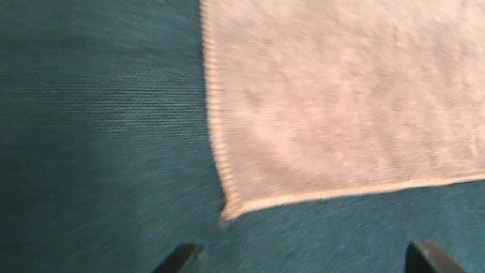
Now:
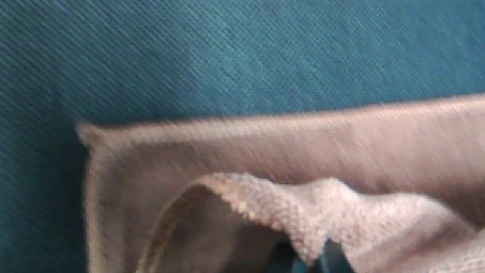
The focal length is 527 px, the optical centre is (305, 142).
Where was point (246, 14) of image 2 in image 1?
out of view
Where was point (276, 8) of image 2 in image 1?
out of view
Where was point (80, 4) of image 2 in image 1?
out of view
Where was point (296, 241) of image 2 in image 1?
moved
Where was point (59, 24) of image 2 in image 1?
out of view
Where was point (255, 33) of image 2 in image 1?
out of view
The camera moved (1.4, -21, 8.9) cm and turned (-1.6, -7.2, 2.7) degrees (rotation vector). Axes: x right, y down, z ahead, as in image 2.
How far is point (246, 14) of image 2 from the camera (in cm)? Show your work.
In image 1: out of view, so can't triangulate
Estimated depth ≈ 17.6 cm
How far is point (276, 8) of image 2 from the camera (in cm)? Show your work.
In image 1: out of view, so can't triangulate
Estimated depth ≈ 18.2 cm
